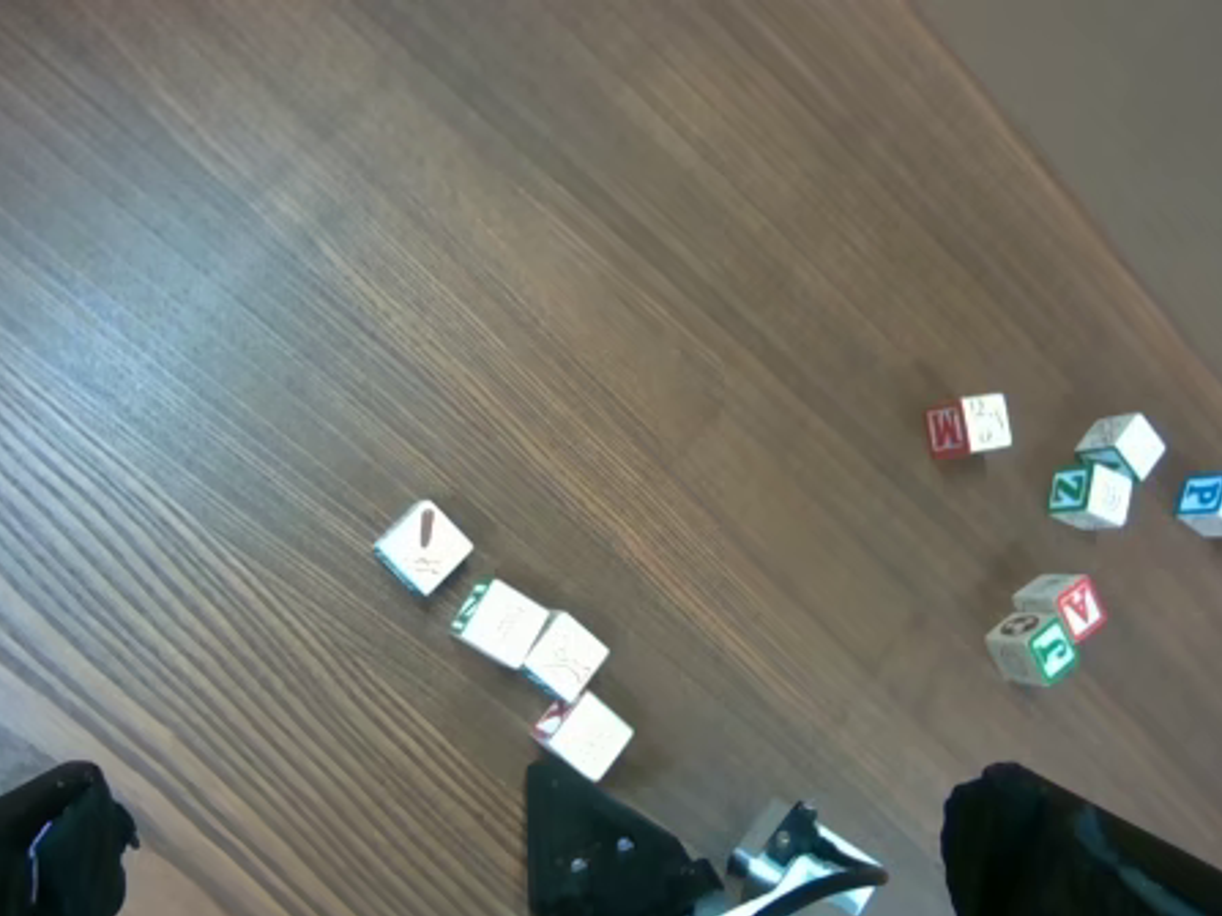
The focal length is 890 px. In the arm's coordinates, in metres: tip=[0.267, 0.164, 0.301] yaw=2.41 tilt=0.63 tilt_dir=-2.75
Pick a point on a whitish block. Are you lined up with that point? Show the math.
Whitish block: at (583, 734)
Spot straight below the gripper: (332, 639)
Gap right in the image ≈ 0.110 m
Gap up in the image ≈ -0.041 m
Image right, in the arm's axes = (cos(yaw), sin(yaw)) = (cos(2.41), sin(2.41)) = (-0.744, 0.668)
Image up, in the arm's axes = (-sin(yaw), cos(yaw)) = (-0.668, -0.744)
Move = gap right * image right + gap up * image up = 0.110 * (-0.744, 0.668) + (-0.041) * (-0.668, -0.744) = (-0.054, 0.104) m
New position = tip + move = (0.267, 0.164) + (-0.054, 0.104) = (0.213, 0.268) m
Length of the move = sqrt((-0.054)^2 + 0.104^2) = 0.117 m
Lined up (within 0.02 m)? 0.117 >= 0.02, so no
